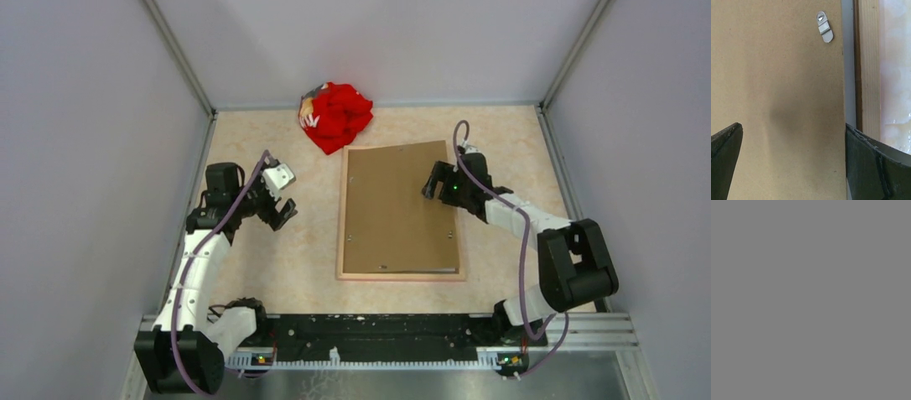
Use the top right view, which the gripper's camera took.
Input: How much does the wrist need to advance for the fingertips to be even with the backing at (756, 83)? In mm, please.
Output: 56 mm
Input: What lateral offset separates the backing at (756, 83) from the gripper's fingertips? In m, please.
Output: left: 0.037 m
